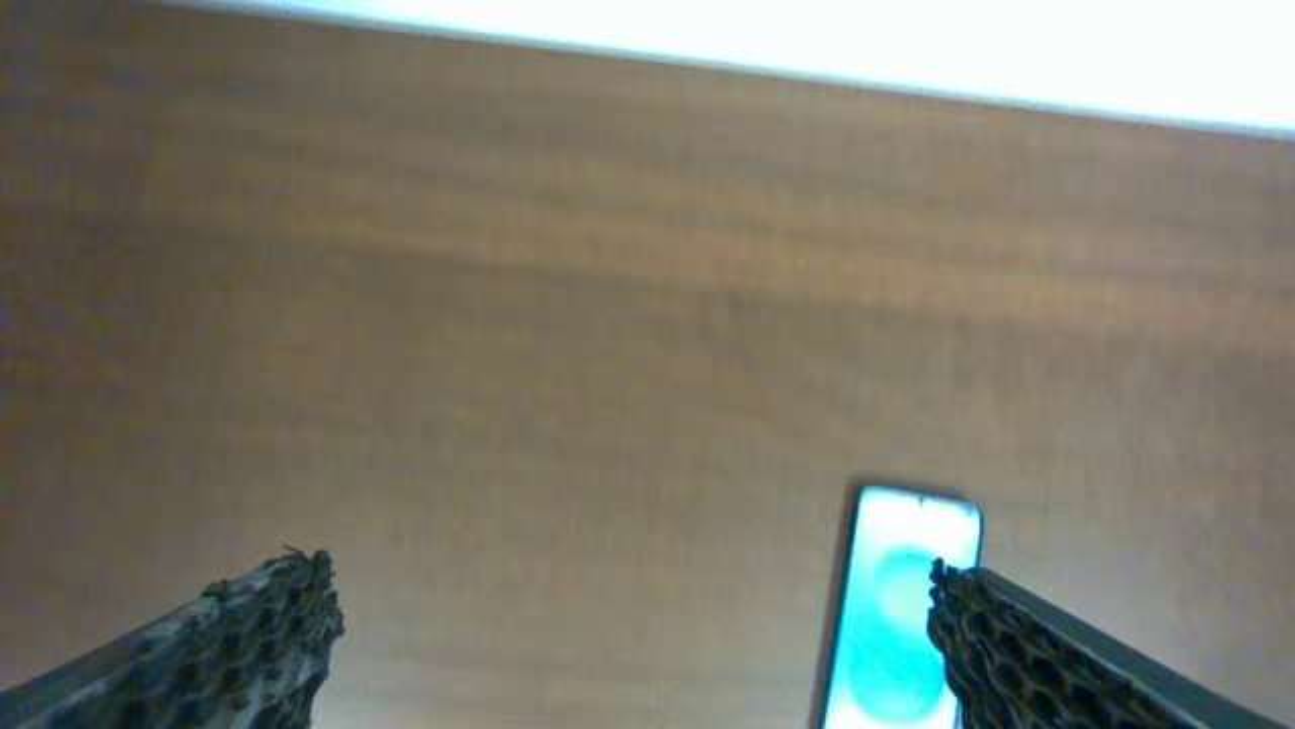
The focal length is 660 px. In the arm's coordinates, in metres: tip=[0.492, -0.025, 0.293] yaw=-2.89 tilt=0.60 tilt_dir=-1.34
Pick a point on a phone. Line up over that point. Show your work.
Phone: pixel (887, 691)
Where the gripper would land: (637, 493)
Offset right in the picture ≈ 0.147 m
Offset up in the picture ≈ -0.113 m
Picture right, in the arm's axes = (cos(yaw), sin(yaw)) = (cos(-2.89), sin(-2.89)) = (-0.969, -0.249)
Picture up, in the arm's axes = (-sin(yaw), cos(yaw)) = (0.249, -0.969)
Move = offset right × picture right + offset up × picture up = 0.147 × (-0.969, -0.249) + (-0.113) × (0.249, -0.969) = (-0.171, 0.073) m
New position = tip + move = (0.492, -0.025) + (-0.171, 0.073) = (0.321, 0.048) m
Distance to move = √((-0.171)² + 0.073²) = 0.186 m
Lined up before the move (within 0.02 m)? 0.186 ≥ 0.02, so no
